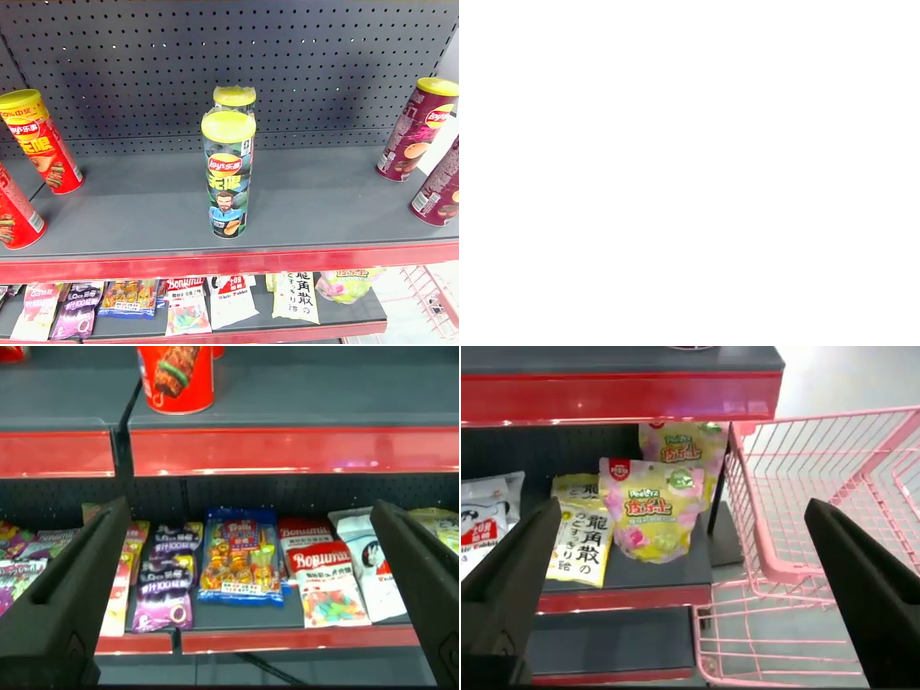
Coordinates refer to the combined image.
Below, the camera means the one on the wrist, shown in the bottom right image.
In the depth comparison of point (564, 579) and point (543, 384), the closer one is point (543, 384).
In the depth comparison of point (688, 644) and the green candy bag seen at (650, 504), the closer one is the green candy bag seen at (650, 504).
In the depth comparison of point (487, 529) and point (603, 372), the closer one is point (603, 372).
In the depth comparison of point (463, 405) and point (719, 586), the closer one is point (463, 405).
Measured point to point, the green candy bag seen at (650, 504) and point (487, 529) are 325 mm apart.
